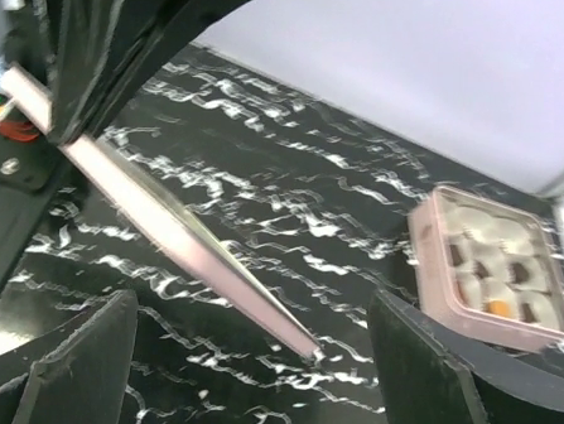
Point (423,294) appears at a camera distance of 61 cm.
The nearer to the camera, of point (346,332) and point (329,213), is point (346,332).
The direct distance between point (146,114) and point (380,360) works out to 53 cm.
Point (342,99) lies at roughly 77 cm from the camera.
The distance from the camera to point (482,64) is 75 cm.
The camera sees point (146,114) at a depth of 60 cm.
